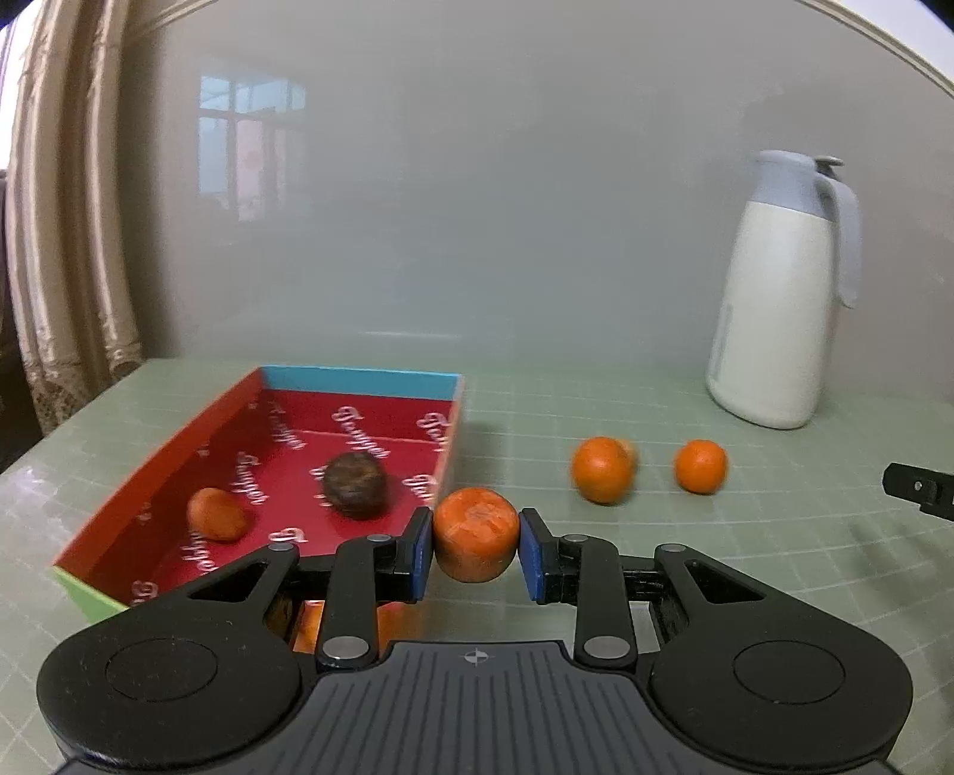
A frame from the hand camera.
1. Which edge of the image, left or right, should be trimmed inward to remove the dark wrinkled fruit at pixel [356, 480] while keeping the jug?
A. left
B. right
A
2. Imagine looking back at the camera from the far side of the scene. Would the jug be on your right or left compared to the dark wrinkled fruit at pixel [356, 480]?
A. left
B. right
A
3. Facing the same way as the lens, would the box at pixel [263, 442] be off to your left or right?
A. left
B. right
A
